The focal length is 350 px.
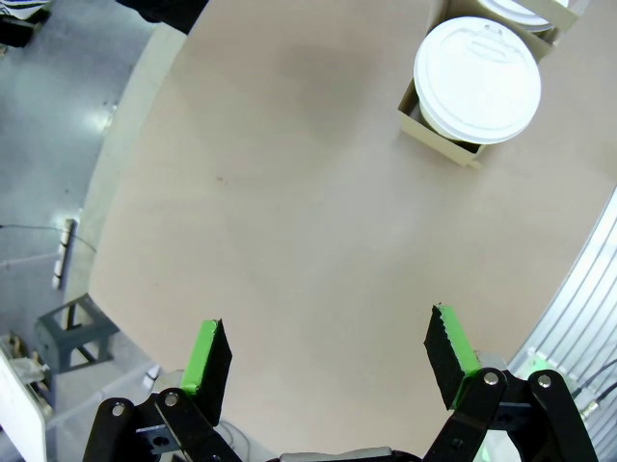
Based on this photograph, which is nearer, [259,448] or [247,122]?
[247,122]

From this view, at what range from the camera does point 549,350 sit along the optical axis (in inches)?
18.11

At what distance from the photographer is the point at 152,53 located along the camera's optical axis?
1.483m

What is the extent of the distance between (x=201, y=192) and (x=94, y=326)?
1679mm

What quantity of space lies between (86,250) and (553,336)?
2.136 meters

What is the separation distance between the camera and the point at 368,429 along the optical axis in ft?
1.382

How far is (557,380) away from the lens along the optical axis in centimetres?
8.1

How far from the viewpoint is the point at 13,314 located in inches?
88.20

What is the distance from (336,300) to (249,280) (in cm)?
11.8

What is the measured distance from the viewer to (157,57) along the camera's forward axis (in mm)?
1474

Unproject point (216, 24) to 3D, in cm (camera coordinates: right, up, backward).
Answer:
(-13.3, 30.6, -43.0)

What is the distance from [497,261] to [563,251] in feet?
0.281

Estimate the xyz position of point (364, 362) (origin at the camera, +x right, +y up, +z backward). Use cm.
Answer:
(7.0, -15.8, -41.3)

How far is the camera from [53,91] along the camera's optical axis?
5.828 ft

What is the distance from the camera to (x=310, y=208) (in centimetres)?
41.5

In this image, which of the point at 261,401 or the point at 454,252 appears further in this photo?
the point at 261,401

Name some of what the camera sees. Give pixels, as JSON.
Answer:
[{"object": "carrier", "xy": [434, 143]}]

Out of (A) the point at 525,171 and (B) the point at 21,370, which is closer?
(A) the point at 525,171
